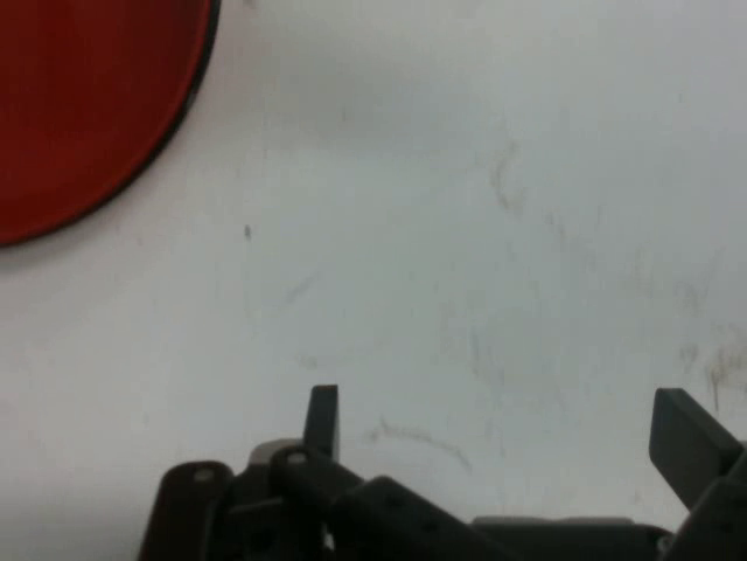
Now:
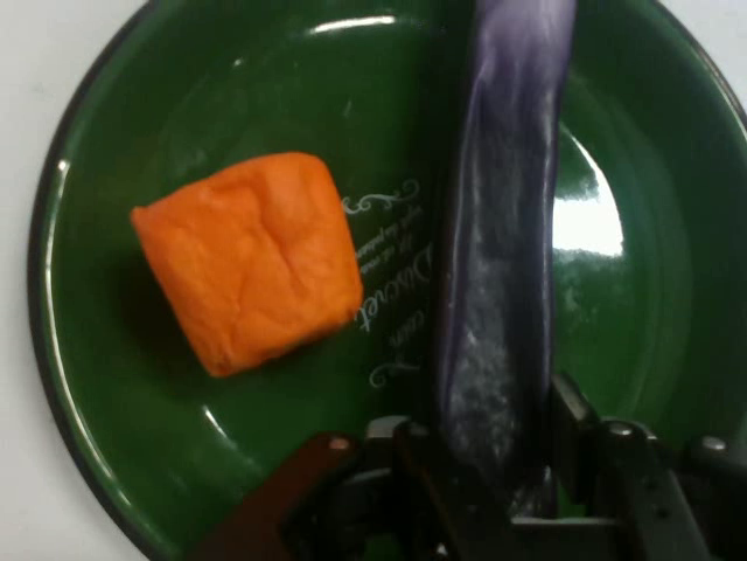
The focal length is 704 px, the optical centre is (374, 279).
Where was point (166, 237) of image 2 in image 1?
out of view
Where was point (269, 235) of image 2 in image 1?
out of view
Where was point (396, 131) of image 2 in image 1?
out of view
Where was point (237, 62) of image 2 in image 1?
out of view
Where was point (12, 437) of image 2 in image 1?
out of view
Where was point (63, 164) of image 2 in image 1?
out of view
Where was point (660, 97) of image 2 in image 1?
out of view
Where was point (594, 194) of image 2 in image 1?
out of view
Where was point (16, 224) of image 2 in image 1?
out of view
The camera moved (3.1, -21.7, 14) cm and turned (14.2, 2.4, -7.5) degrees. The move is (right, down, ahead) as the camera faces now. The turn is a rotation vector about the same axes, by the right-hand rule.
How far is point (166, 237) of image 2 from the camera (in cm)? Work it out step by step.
In image 1: out of view, so can't triangulate
Depth by eye: about 17.3 cm
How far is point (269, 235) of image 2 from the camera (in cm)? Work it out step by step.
In image 1: out of view, so can't triangulate
Depth by eye: about 17.5 cm
